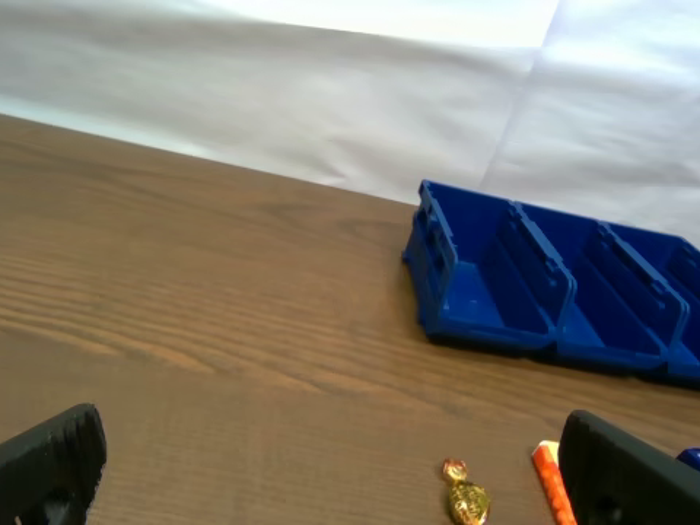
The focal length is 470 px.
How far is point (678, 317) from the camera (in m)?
0.371
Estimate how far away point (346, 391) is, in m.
0.327
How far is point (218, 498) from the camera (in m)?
0.245
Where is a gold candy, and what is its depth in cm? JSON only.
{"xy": [464, 498], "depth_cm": 26.9}
